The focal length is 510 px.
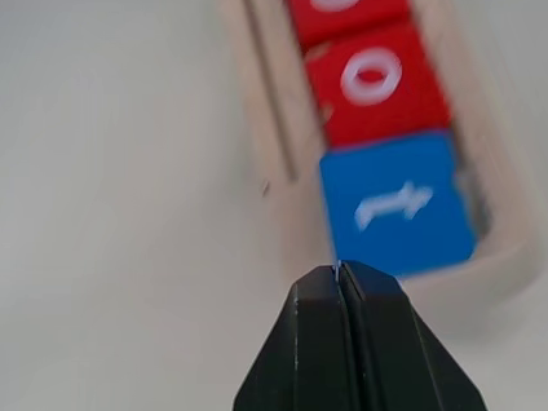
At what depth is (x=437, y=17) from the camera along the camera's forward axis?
0.444ft

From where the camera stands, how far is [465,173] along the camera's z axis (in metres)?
0.122

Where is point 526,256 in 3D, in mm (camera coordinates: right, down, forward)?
(59, 12, 114)

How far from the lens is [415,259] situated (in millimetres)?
110

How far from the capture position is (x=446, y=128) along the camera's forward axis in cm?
12.4

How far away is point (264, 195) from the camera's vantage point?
0.133m

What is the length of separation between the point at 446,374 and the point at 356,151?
0.211ft

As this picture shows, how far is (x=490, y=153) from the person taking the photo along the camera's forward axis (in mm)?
123

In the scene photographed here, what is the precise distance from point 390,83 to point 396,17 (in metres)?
0.020

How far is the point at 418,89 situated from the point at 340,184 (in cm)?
3.5

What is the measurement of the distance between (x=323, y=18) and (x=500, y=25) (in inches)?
1.88

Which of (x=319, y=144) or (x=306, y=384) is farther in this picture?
(x=319, y=144)

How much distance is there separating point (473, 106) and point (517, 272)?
4.3 centimetres

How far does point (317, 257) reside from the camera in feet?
0.397

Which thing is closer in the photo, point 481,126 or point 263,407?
point 263,407

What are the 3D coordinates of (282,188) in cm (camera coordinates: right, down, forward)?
(0.2, -0.4, 12.9)

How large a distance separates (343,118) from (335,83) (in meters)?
0.010

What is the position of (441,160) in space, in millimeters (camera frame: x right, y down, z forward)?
(38, -10, 115)

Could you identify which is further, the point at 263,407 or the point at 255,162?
the point at 255,162

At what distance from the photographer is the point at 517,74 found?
5.12 inches

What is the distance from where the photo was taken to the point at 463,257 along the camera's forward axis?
0.111 m
